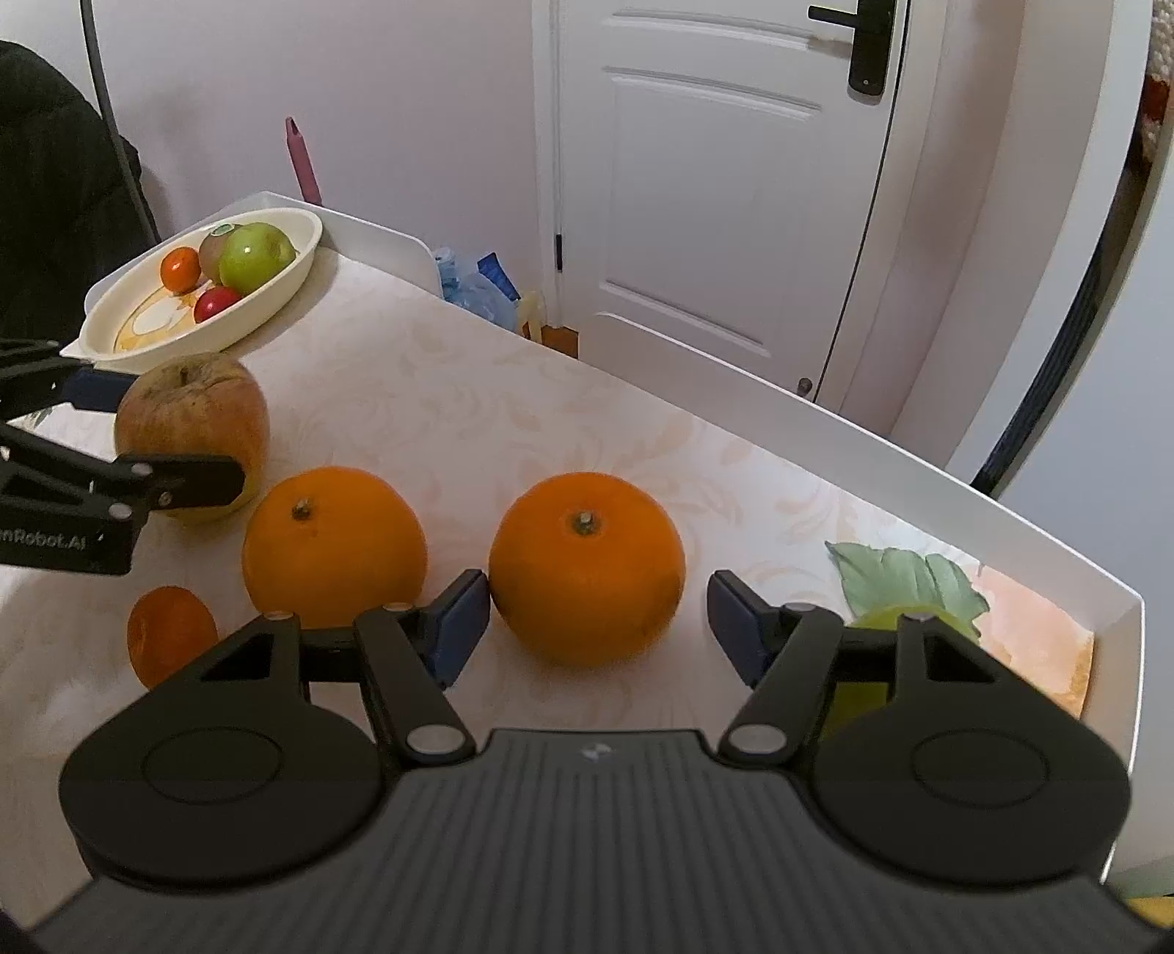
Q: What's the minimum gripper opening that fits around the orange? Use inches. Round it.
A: About 2 inches
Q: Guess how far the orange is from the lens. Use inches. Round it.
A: About 5 inches
